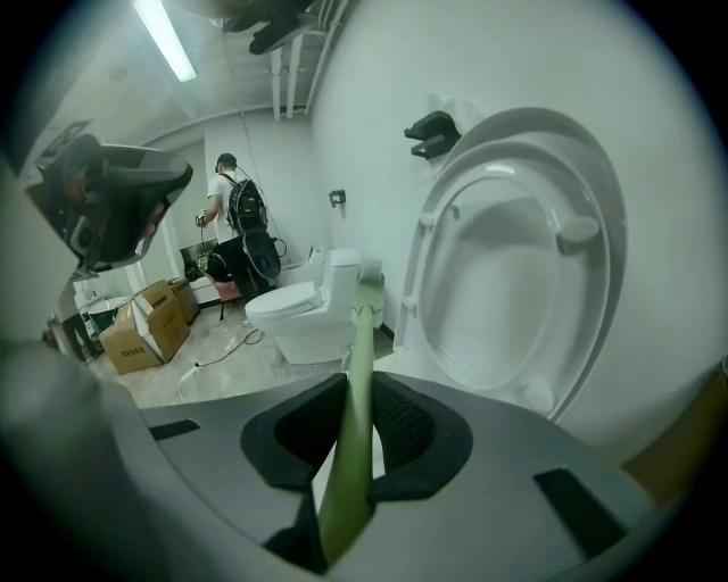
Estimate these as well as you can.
From the lens, the surface at (271, 179) is about one hundred ninety-one centimetres away.
The raised lid located at (522, 273) lies at a distance from the surface at (231, 177) of about one hundred eighty-two centimetres.
The raised lid located at (522, 273) lies at roughly twenty-one centimetres from the camera.
A straight line from the surface at (340, 226) to the handle located at (353, 421) would be one hundred seventy centimetres long.
The Euclidean distance from the surface at (271, 179) to the surface at (327, 364) measures two hundred thirty-six centimetres.
The depth of the handle located at (353, 421) is eight centimetres.
Seen from the camera, the surface at (427, 230) lies at a depth of thirty-three centimetres.
The surface at (231, 177) lies at roughly one hundred six centimetres from the camera.
